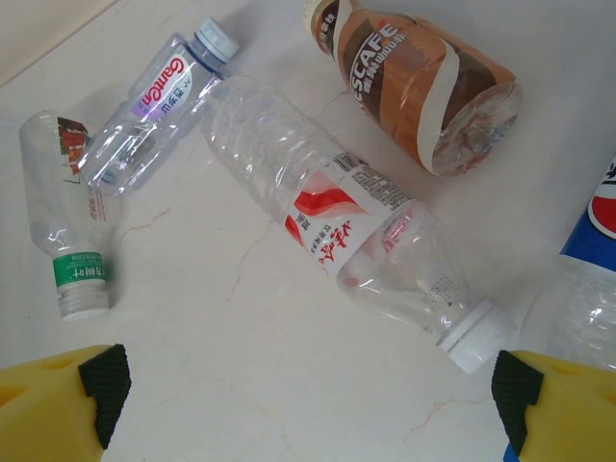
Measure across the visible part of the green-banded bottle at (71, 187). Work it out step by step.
Real span ≈ 19.8 cm
Endpoints: (63, 118), (86, 316)
Span in pixels = √((86 − 63)² + (316 − 118)²) = 199 px
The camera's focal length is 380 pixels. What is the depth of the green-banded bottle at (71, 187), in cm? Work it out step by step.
Distance = focal length × real span / span in pixels = 380 × 19.8 / 199 = 37.8 cm
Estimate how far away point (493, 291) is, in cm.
20.3
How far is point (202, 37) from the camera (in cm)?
29.5
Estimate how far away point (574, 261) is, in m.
0.151
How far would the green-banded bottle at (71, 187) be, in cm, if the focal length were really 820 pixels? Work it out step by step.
Distance = focal length × real span / span in pixels = 820 × 19.8 / 199 = 81.6 cm
